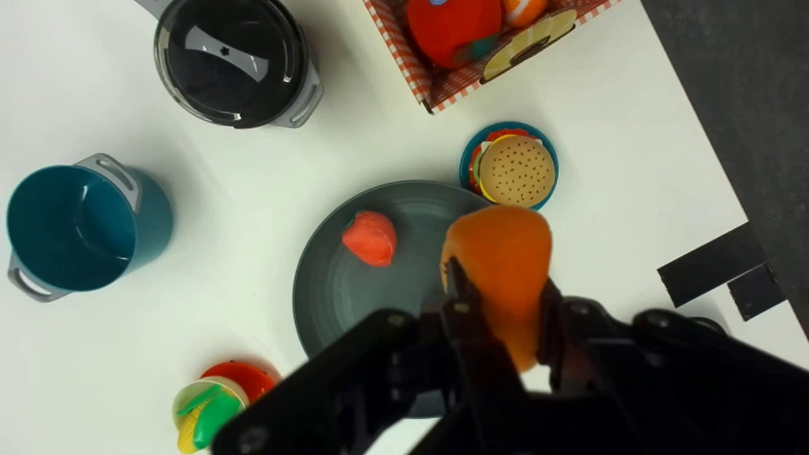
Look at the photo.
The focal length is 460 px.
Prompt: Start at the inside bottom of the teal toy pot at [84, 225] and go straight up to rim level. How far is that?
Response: 3.0 inches.

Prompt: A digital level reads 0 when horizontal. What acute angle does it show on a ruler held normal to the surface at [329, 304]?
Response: 64°.

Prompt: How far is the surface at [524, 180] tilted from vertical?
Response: 83°.

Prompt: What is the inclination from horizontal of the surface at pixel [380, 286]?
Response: 3°.

